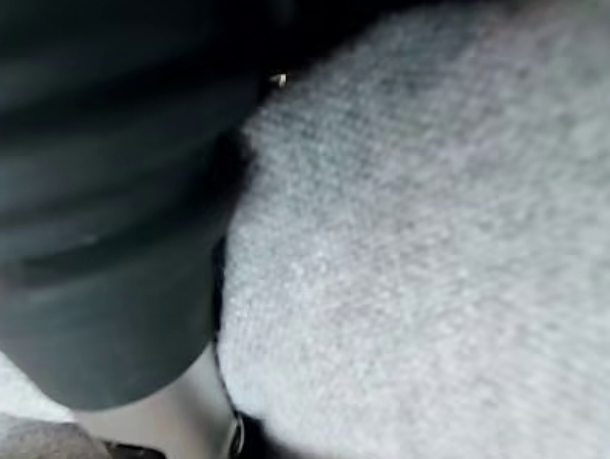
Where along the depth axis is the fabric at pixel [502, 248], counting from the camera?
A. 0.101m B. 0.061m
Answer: B.
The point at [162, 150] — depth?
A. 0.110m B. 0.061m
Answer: B.
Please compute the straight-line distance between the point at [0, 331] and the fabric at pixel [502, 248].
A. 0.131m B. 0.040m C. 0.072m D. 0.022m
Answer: C.
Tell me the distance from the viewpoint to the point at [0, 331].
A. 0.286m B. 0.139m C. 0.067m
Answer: C.
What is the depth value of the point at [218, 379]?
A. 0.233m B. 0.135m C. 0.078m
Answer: C.
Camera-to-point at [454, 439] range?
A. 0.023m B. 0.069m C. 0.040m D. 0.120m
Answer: B.
